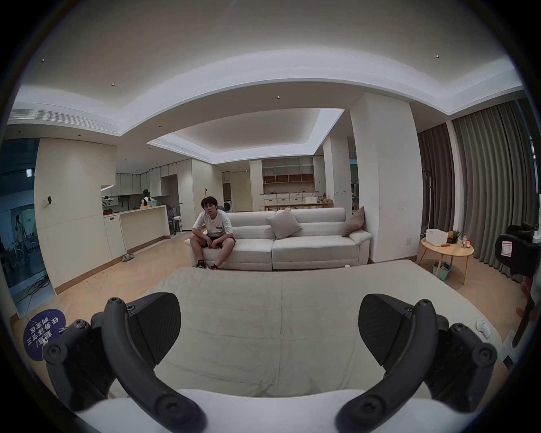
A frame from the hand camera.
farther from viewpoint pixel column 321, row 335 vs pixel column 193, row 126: Pixel column 193, row 126
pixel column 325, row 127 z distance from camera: 10 ft
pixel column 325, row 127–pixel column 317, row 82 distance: 7 ft
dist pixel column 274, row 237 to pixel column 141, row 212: 11 ft
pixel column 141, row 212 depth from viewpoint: 10 ft
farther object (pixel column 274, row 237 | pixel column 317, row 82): Pixel column 274, row 237
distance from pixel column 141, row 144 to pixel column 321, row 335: 14 ft
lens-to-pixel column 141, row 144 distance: 8 ft
